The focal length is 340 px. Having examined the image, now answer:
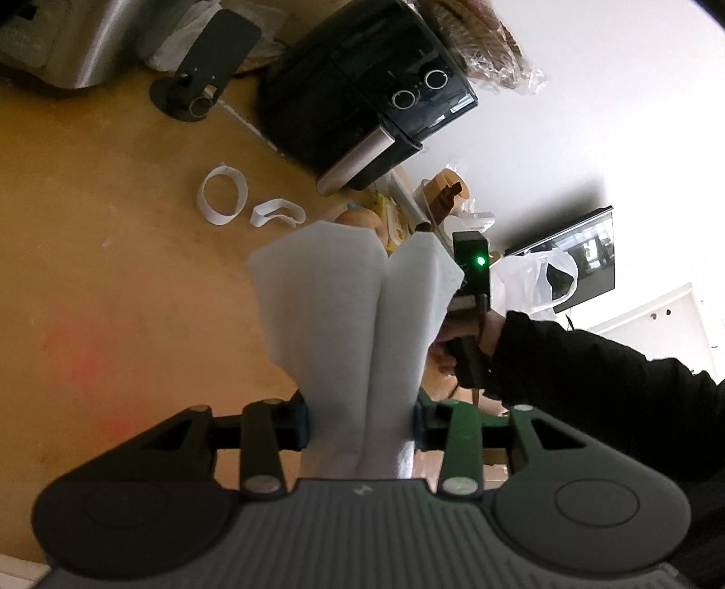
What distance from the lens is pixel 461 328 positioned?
33.4cm

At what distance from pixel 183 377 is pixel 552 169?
4.124ft

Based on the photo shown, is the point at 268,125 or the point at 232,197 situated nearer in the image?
the point at 232,197

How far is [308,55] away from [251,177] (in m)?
0.202

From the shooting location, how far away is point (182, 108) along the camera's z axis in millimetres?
288

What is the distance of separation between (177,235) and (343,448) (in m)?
0.243

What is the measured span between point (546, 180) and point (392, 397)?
4.123ft

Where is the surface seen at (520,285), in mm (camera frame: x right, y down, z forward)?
(242, -32, 471)

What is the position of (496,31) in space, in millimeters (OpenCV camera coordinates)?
(168, -340, 288)

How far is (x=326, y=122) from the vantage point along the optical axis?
0.401 m

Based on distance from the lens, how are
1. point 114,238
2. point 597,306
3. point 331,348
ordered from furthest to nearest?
point 597,306 → point 114,238 → point 331,348

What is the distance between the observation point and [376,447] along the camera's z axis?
0.110 metres

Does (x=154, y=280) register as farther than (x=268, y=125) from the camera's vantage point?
No

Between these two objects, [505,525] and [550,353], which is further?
[550,353]

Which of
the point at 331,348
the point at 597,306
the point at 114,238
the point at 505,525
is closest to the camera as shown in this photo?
the point at 505,525

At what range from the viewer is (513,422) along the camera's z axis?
8.4cm

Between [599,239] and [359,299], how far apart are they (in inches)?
65.18

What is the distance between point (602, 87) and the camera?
673 mm

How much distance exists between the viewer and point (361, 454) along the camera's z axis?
0.111 metres

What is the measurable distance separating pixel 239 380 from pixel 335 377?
179 millimetres

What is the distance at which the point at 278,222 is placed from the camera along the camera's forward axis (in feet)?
1.196

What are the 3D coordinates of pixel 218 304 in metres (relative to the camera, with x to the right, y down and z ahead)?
(-0.121, -0.002, 0.269)

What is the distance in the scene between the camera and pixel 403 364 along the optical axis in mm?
109
